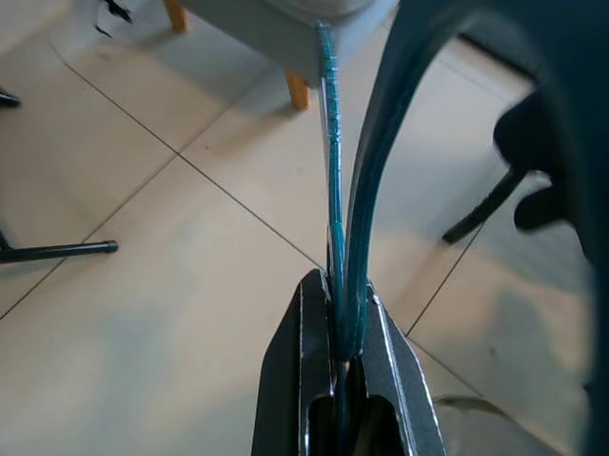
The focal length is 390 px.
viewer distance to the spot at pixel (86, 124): 88 cm
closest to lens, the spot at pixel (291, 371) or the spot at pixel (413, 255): The spot at pixel (291, 371)
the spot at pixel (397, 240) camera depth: 81 cm
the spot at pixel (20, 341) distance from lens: 77 cm
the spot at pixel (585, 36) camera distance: 5 cm
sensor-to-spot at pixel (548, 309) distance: 80 cm
